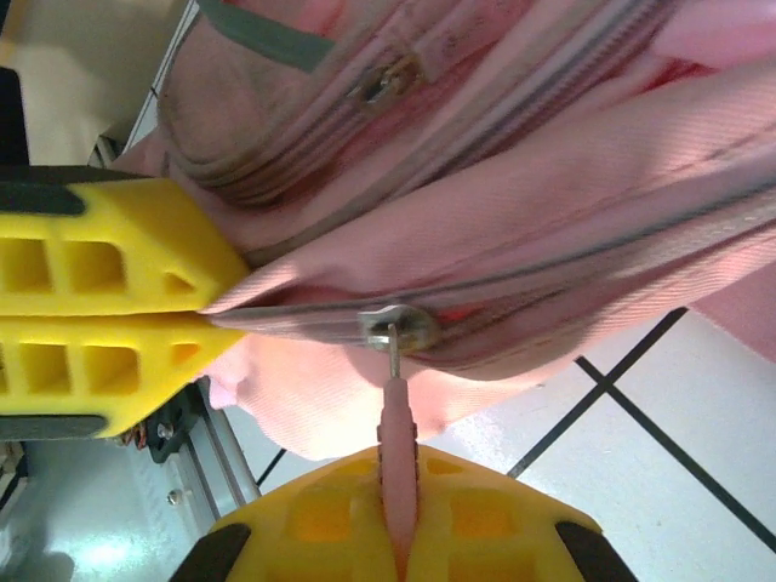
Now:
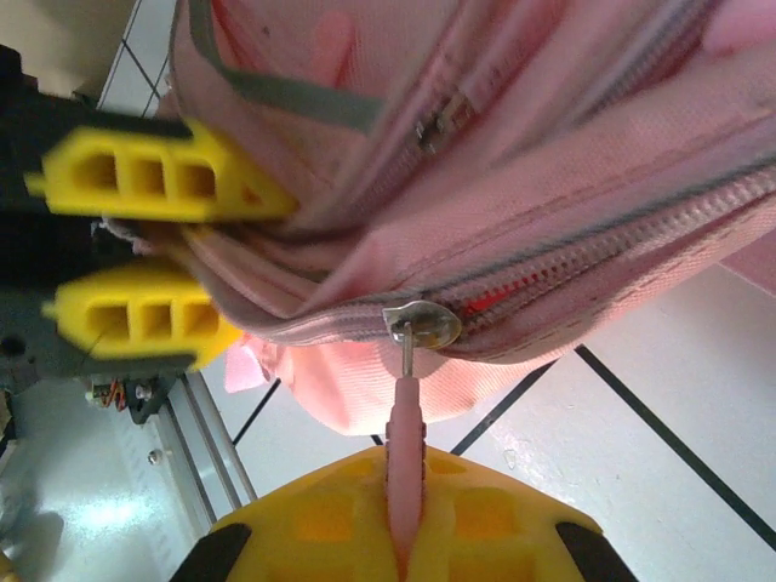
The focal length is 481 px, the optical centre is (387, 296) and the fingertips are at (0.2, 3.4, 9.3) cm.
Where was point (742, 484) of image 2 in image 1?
[764, 510]
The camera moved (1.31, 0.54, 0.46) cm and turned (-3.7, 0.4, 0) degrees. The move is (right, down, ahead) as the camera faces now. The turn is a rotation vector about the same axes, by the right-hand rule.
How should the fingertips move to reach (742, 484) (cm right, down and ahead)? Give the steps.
Match in image 1: (764, 510)
Lens distortion: too large to triangulate
Depth by eye ≈ 14.0 cm
Right of the camera ≈ 10.5 cm
Down from the camera ≈ 5.6 cm
Offset = (right, down, depth) - fingertips = (10.5, 5.6, 14.0) - (0.2, 3.4, 9.3) = (10.3, 2.2, 4.7) cm
Between the fingers? no
